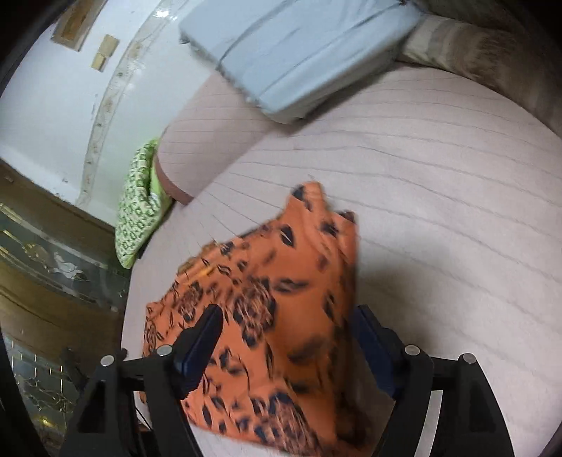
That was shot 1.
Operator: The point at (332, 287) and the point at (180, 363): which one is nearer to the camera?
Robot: point at (180, 363)
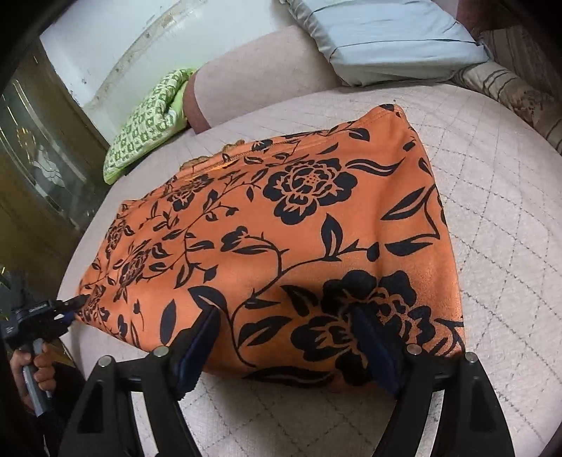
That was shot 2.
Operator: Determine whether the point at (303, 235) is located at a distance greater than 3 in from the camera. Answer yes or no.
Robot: Yes
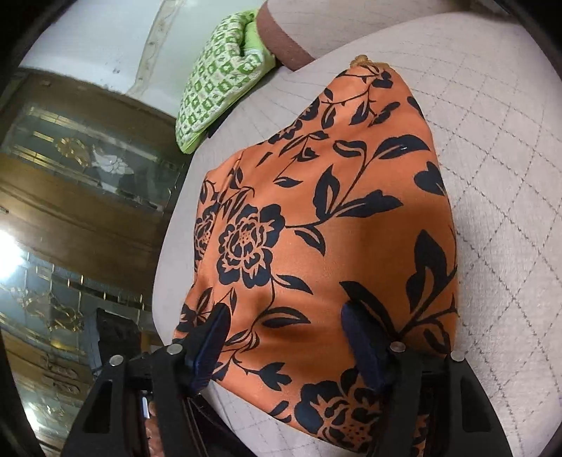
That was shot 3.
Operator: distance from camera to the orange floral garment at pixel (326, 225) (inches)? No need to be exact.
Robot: 5
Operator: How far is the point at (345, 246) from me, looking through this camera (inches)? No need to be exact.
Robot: 5
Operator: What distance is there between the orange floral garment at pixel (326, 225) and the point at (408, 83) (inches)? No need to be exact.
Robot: 9
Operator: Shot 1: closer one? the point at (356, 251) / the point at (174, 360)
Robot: point at (174, 360)
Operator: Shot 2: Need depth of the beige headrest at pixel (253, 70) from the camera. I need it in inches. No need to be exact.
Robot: 18
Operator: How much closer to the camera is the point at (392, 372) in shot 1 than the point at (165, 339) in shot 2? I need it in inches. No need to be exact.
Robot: 2
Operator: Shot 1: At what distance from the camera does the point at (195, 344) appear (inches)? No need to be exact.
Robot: 3
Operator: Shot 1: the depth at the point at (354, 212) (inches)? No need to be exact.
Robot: 8
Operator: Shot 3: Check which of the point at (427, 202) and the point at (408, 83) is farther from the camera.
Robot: point at (408, 83)
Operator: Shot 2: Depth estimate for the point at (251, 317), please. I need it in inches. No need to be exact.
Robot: 4
